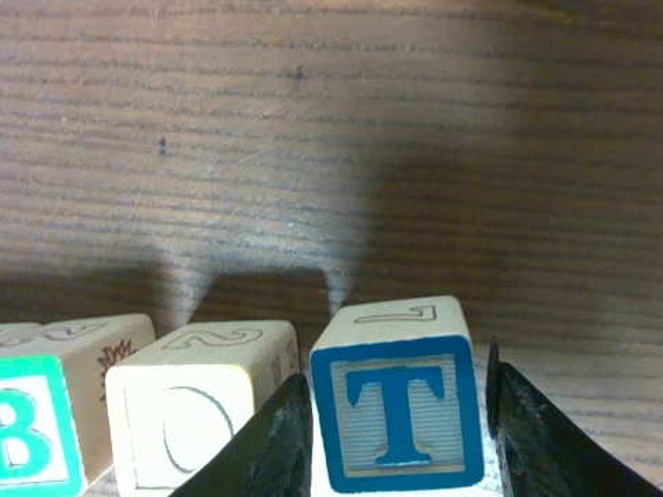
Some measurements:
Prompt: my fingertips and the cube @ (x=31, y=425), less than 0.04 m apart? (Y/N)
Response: N

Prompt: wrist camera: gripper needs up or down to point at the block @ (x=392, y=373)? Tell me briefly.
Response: The gripper should go up.

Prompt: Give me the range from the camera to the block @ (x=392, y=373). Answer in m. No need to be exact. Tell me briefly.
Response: About 0.08 m.

